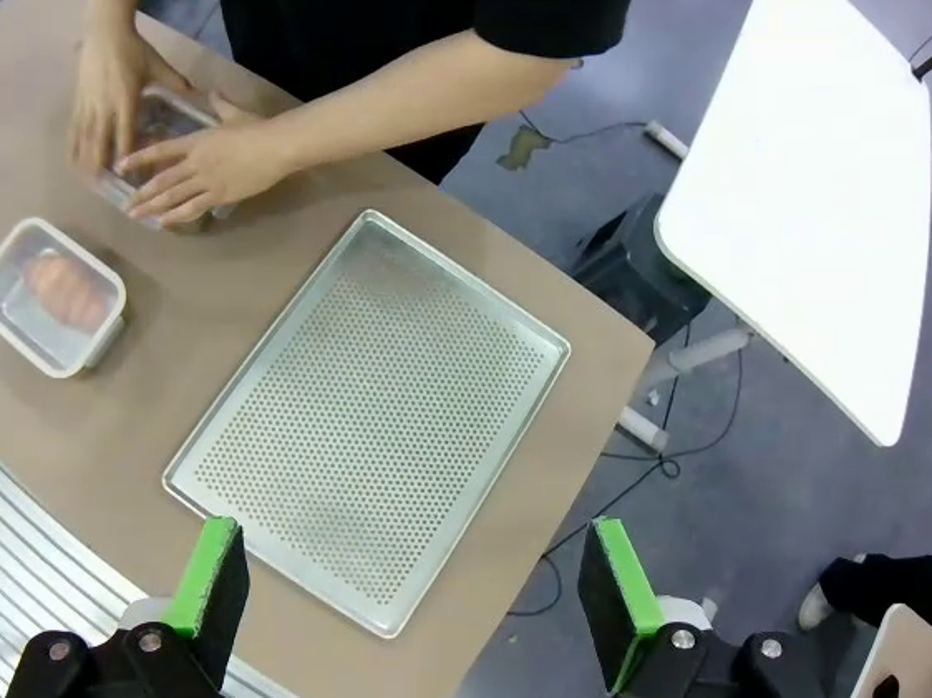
Q1. For this image, determine the depth of the dull perforated metal tray. Tell me briefly.
A1. I'd say 0.662 m.

Q2. Do you know how wide the dull perforated metal tray is? Tell me briefly.
A2. 0.307 m, roughly.

